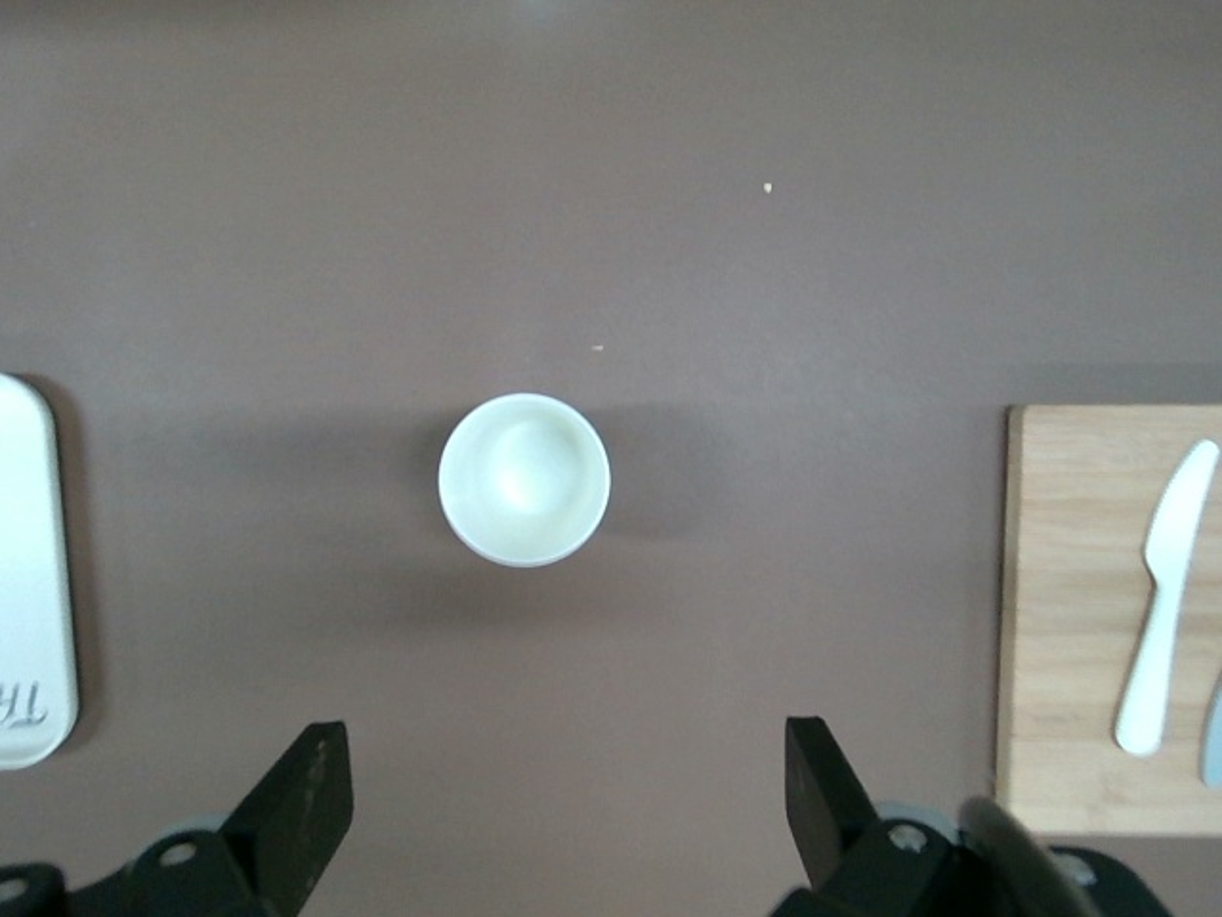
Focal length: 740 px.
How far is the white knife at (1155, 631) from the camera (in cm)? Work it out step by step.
True span ≈ 17.0 cm
Endpoints: (1131, 753), (1192, 445)
Apparent span = √((1192 - 1131)² + (753 - 445)²) = 314 px
Depth = focal length · true span / apparent span = 740 · 17.0 / 314 = 40.1 cm
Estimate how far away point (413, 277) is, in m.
0.408
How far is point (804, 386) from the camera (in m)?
0.408
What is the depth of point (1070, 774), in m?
0.403
